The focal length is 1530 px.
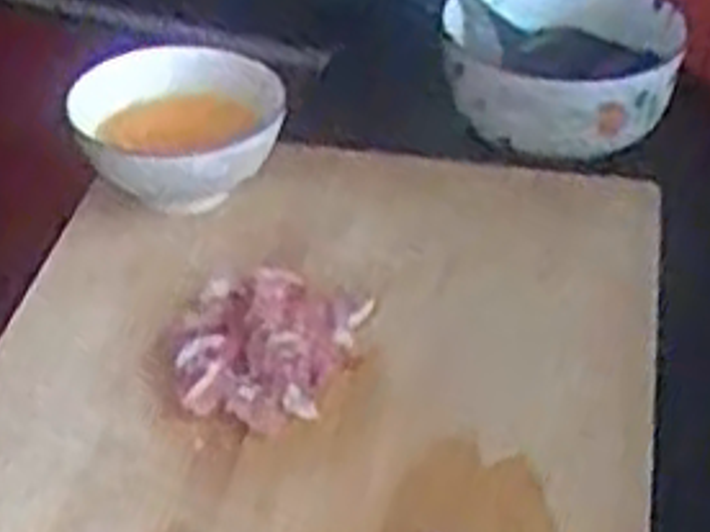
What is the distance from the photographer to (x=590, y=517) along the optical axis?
2.182 ft

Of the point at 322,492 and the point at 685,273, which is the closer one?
the point at 322,492

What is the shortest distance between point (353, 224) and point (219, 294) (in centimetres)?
12.3

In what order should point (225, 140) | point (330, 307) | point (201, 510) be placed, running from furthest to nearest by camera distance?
1. point (225, 140)
2. point (330, 307)
3. point (201, 510)

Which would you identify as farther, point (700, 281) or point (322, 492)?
point (700, 281)

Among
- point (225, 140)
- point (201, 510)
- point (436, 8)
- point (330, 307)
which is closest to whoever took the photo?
point (201, 510)

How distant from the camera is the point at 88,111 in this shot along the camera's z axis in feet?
2.74

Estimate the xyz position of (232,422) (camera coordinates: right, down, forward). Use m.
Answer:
(-0.057, 0.073, 0.710)

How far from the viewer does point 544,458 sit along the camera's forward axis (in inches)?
27.64

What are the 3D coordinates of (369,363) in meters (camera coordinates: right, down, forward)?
(0.007, 0.049, 0.772)

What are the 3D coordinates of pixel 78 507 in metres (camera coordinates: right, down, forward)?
(-0.122, 0.107, 0.675)

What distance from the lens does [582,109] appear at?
0.86 m

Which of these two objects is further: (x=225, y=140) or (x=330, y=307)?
(x=225, y=140)

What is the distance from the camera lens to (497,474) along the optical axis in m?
0.69

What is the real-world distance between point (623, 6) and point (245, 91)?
9.00 inches

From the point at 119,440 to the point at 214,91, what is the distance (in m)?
0.24

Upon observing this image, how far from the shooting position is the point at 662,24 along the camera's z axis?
2.861 feet

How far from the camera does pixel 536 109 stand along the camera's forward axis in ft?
2.93

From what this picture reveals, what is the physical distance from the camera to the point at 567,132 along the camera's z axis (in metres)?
0.89

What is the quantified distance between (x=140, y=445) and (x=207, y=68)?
0.885 feet

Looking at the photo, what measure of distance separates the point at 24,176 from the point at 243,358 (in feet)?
2.66

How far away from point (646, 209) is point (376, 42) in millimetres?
313

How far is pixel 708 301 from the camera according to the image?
3.527ft
